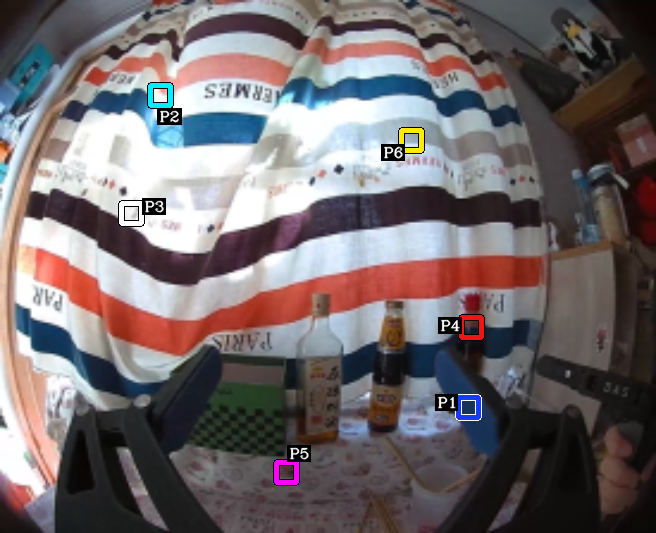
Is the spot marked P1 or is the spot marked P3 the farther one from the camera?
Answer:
spot marked P3
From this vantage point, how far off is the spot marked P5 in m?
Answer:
0.326
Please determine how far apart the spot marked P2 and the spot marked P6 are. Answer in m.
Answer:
0.531
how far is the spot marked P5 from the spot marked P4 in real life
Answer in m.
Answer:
0.442
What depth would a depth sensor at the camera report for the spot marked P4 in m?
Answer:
0.441
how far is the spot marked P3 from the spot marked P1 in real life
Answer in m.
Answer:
0.519
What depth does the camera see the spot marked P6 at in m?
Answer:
0.399
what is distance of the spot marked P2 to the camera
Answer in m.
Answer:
0.346
